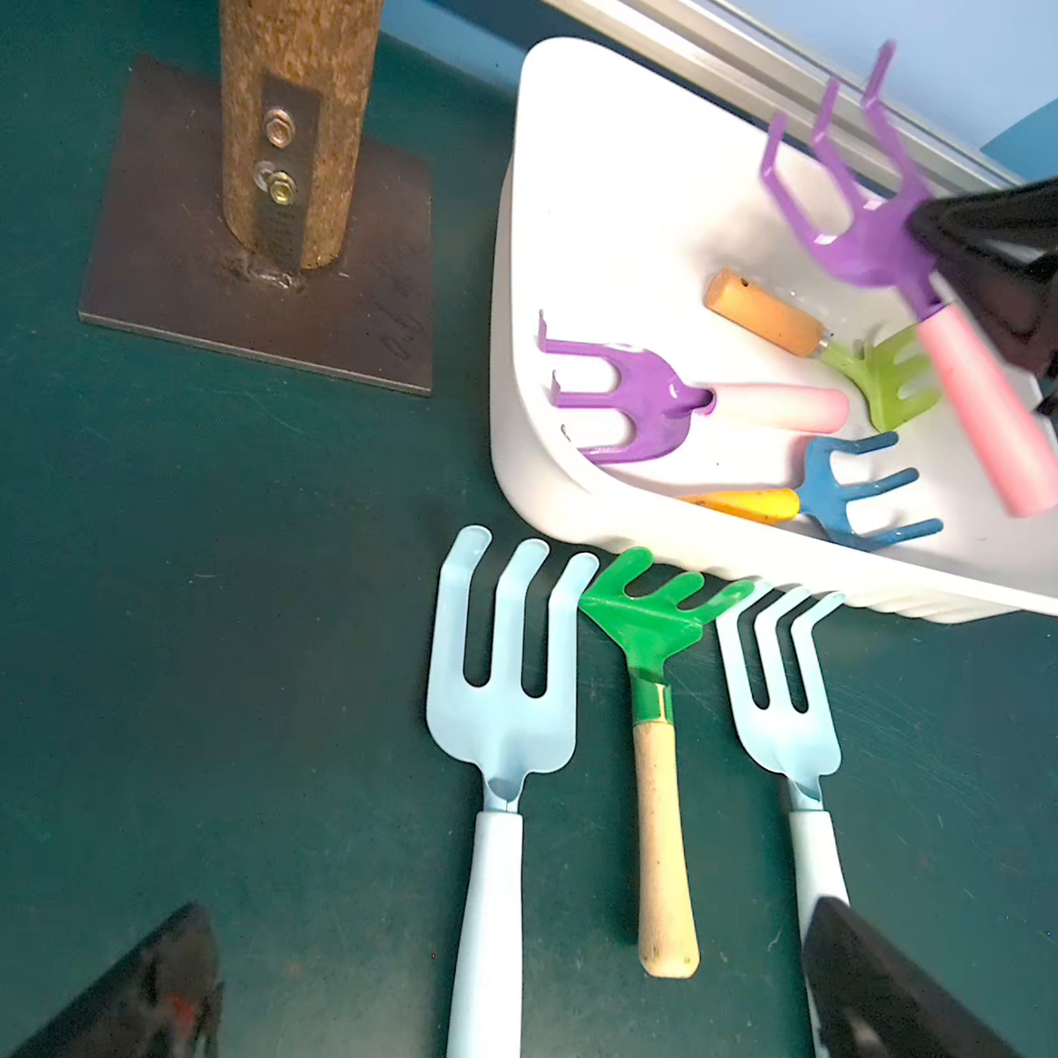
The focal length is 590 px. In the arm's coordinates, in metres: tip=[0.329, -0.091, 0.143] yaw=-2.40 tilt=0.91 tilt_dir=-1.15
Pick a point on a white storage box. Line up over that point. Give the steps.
White storage box: pixel (590, 183)
Going straight down, the gripper lands at: (370, 848)
Gap right in the picture ≈ 0.092 m
Gap up in the picture ≈ 0.327 m
Picture right, in the arm's axes = (cos(yaw), sin(yaw)) = (cos(-2.40), sin(-2.40)) = (-0.737, -0.675)
Picture up, in the arm's axes = (-sin(yaw), cos(yaw)) = (0.675, -0.737)
Move = gap right × picture right + gap up × picture up = 0.092 × (-0.737, -0.675) + 0.327 × (0.675, -0.737) = (0.153, -0.303) m
New position = tip + move = (0.329, -0.091) + (0.153, -0.303) = (0.482, -0.394) m
Distance to move = √(0.153² + (-0.303)²) = 0.339 m
Lined up already (within 0.02 m)? 0.339 ≥ 0.02, so no
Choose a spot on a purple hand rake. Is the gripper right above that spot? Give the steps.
Purple hand rake: pixel (857, 230)
Going straight down, the gripper lands at: (370, 848)
Gap right in the picture ≈ 0.187 m
Gap up in the picture ≈ 0.249 m
Picture right, in the arm's axes = (cos(yaw), sin(yaw)) = (cos(-2.40), sin(-2.40)) = (-0.737, -0.675)
Picture up, in the arm's axes = (-sin(yaw), cos(yaw)) = (0.675, -0.737)
Move = gap right × picture right + gap up × picture up = 0.187 × (-0.737, -0.675) + 0.249 × (0.675, -0.737) = (0.030, -0.310) m
New position = tip + move = (0.329, -0.091) + (0.030, -0.310) = (0.359, -0.401) m
Distance to move = √(0.030² + (-0.310)²) = 0.311 m
Lined up (within 0.02 m)? 0.311 ≥ 0.02, so no
